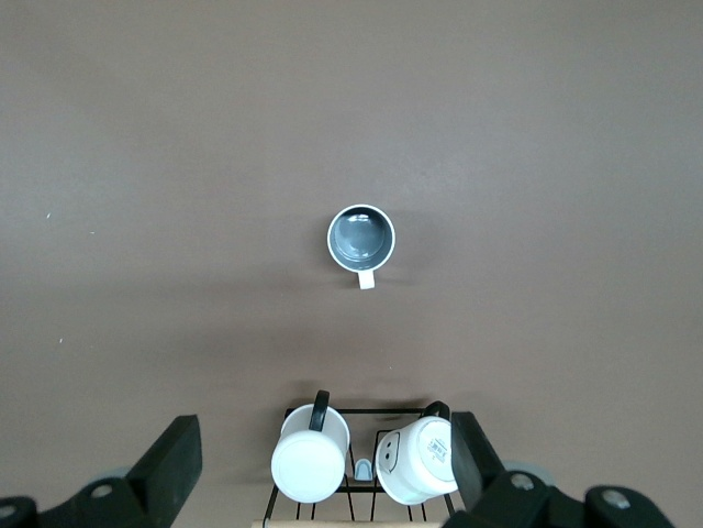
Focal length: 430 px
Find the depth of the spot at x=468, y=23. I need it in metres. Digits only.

0.567

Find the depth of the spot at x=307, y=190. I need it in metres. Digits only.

0.600

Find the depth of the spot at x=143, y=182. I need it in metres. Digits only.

0.600

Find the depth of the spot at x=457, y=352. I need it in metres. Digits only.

0.629

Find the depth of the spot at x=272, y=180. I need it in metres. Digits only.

0.598

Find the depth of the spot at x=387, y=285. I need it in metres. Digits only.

0.617

